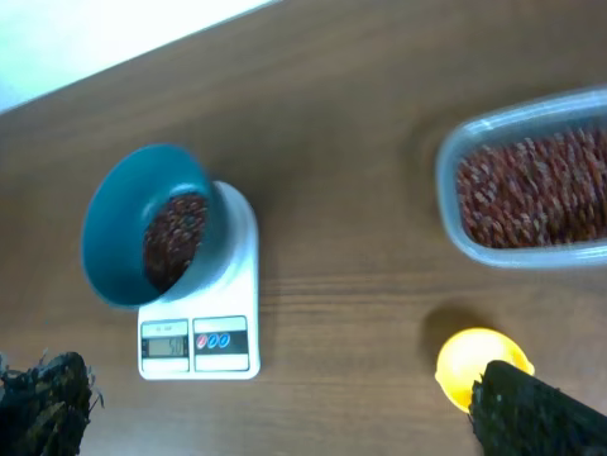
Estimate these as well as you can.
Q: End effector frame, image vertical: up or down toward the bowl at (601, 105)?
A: up
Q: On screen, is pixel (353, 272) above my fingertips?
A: yes
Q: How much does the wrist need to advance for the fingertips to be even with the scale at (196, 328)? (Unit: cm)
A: 28.6
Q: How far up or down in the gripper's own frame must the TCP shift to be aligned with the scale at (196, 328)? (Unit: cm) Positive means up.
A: -21.3
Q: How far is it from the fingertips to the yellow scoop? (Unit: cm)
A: 27.0
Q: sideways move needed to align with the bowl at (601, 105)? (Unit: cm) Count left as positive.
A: -22.5
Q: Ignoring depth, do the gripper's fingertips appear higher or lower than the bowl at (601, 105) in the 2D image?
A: lower
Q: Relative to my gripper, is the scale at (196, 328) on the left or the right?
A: left
